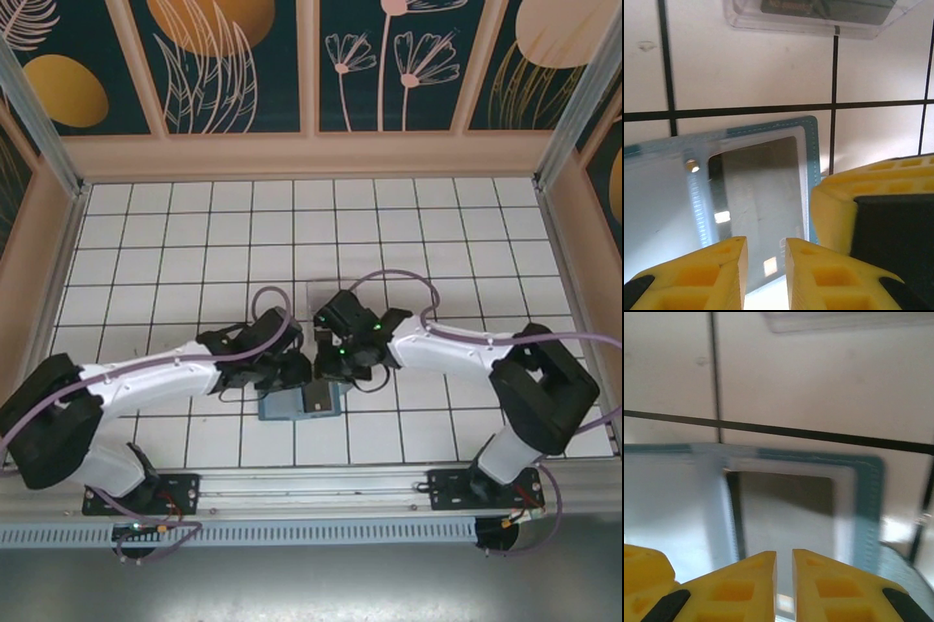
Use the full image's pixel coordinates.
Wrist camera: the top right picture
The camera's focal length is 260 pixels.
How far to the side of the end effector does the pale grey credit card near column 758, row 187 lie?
0.4 cm to the left
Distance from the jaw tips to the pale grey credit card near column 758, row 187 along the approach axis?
Approximately 5.1 cm
